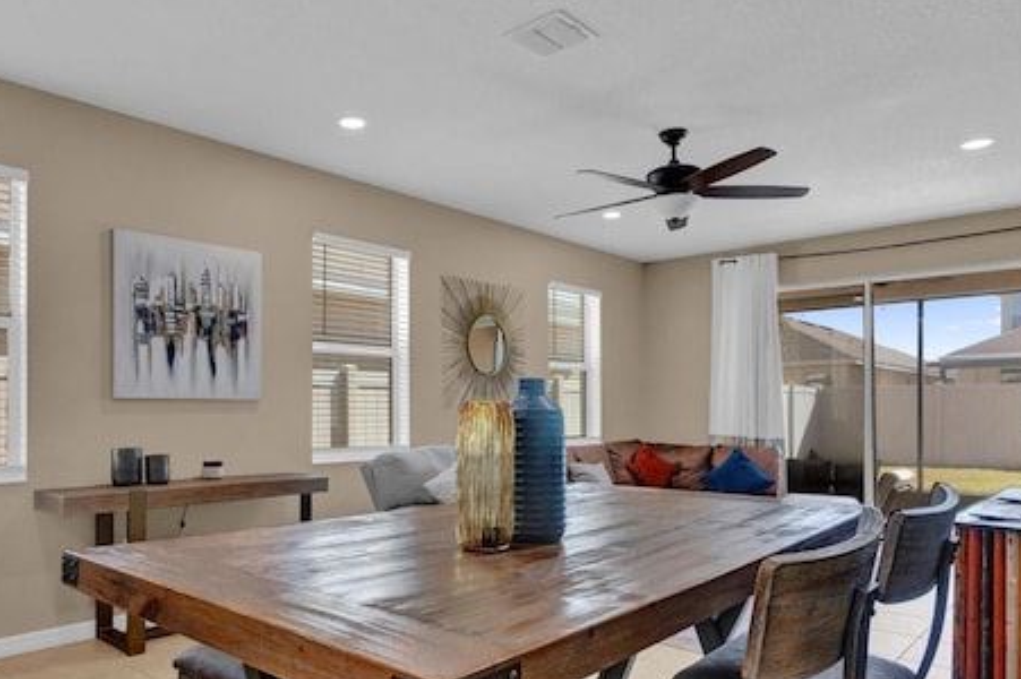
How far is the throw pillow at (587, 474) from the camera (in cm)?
527.0
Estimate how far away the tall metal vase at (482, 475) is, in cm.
151.4
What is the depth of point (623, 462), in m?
6.12
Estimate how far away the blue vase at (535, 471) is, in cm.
160.4
